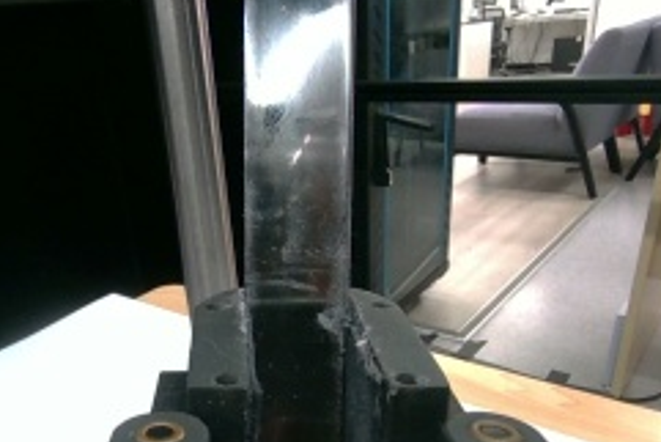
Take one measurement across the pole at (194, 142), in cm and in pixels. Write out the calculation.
True span ≈ 1.6 cm
Edges: (169, 145), (220, 139)
Apparent span = √((220 - 169)² + (145 - 139)²) = 51 px
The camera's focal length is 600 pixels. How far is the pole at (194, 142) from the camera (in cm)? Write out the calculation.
Distance from the camera = focal length × true span / apparent span = 600 × 1.6 / 51 = 18.8 cm
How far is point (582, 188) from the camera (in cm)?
315.3
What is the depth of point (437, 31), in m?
1.830
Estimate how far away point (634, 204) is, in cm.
281.8
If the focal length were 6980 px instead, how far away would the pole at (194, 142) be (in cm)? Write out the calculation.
Distance from the camera = focal length × true span / apparent span = 6980 × 1.6 / 51 = 219.0 cm
